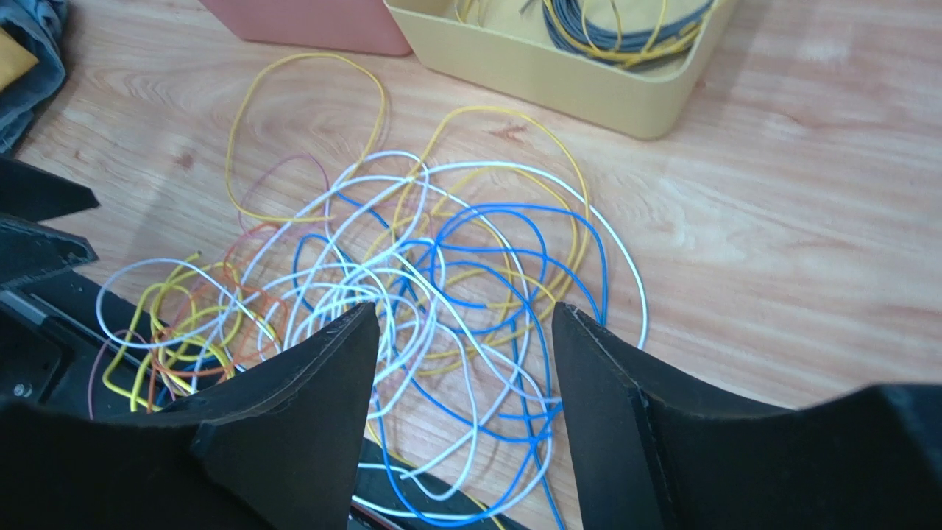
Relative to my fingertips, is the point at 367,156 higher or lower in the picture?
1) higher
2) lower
1) higher

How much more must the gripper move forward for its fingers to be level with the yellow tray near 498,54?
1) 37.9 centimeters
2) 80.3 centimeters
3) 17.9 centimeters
3) 17.9 centimeters

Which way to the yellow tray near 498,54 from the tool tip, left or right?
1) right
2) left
1) right

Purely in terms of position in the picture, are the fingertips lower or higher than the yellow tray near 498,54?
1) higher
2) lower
2) lower

